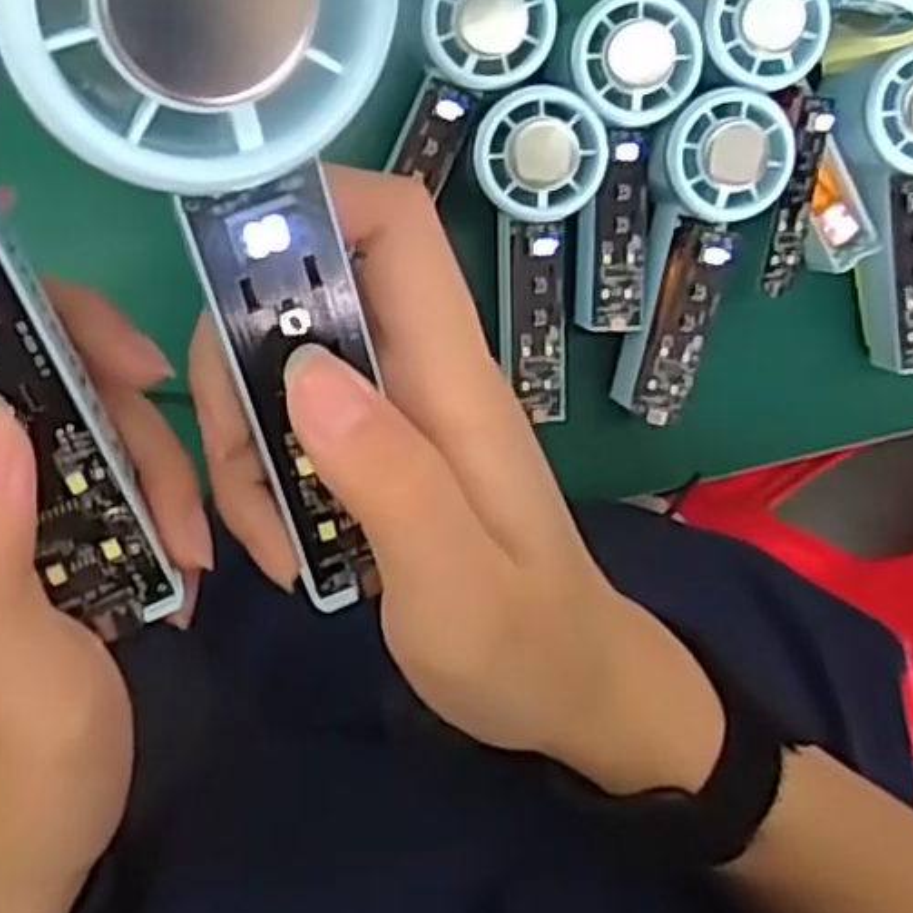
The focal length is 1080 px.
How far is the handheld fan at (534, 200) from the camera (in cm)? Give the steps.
Endpoints: (540, 84), (540, 424)
Actual span ≈ 15.7 cm
Span in pixels = 424 - 84 = 340 px
Depth = focal length × actual span / span in pixels = 1080 × 15.7 / 340 = 49.9 cm
